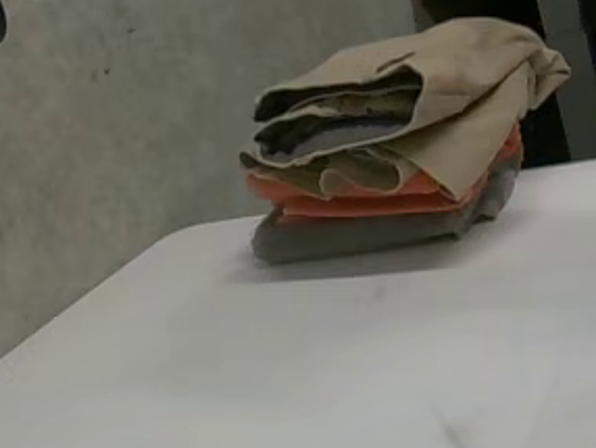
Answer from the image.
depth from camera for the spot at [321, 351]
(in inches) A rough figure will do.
Roughly 22 inches.

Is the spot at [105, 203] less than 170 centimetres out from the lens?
Yes.

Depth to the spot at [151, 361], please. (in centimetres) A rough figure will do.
Roughly 65 centimetres.

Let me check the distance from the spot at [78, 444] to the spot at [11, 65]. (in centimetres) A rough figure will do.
Roughly 45 centimetres.

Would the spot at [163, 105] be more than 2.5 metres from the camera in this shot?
No.

